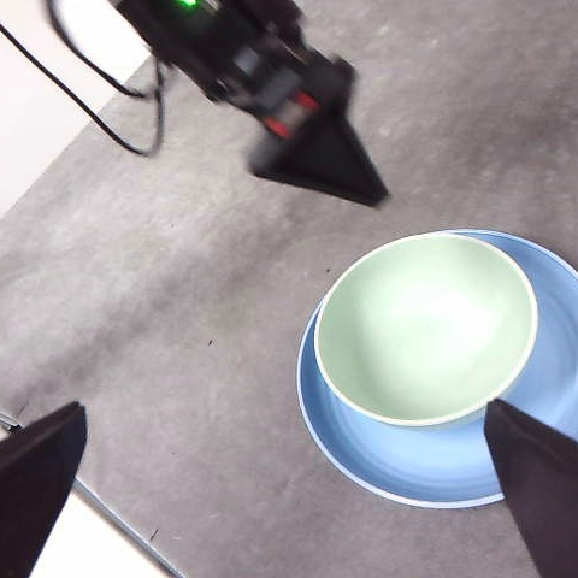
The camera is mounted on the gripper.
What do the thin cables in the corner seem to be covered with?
They seem to be covered in plastic or rubber.
Determine if the bowl at (425,325) is positioned left of the end effector. Answer yes or no.
no
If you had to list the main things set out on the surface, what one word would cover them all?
Tableware
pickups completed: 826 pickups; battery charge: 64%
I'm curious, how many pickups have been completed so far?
So far, 826 pickups have been completed.
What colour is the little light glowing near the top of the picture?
The little light is green.
